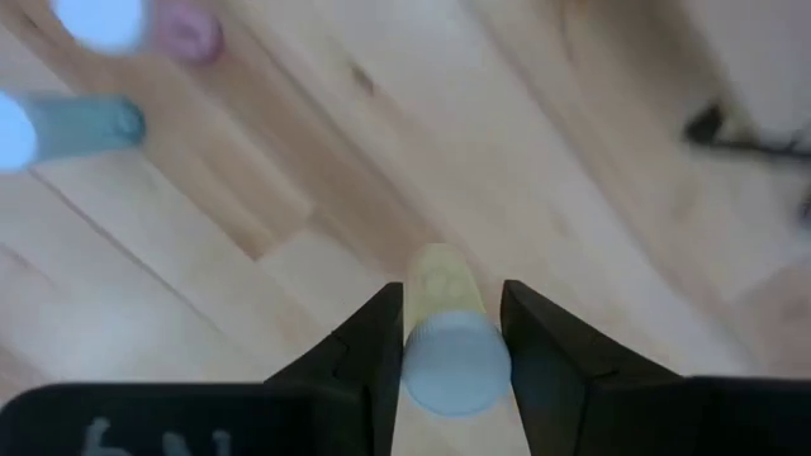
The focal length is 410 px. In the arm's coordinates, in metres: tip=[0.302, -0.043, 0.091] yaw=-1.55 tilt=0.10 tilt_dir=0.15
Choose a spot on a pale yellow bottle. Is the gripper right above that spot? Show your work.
Pale yellow bottle: at (441, 332)
Where the gripper would land: (450, 299)
Offset right in the image ≈ -0.004 m
Offset up in the image ≈ 0.002 m
Image right, in the arm's axes = (cos(yaw), sin(yaw)) = (cos(-1.55), sin(-1.55)) = (0.021, -1.000)
Image up, in the arm's axes = (-sin(yaw), cos(yaw)) = (1.000, 0.021)
Move = offset right × image right + offset up × image up = -0.004 × (0.021, -1.000) + 0.002 × (1.000, 0.021) = (0.002, 0.004) m
New position = tip + move = (0.302, -0.043) + (0.002, 0.004) = (0.304, -0.039) m
Distance to move = √(0.002² + 0.004²) = 0.004 m
Lined up (within 0.02 m)? 0.004 < 0.02, so yes
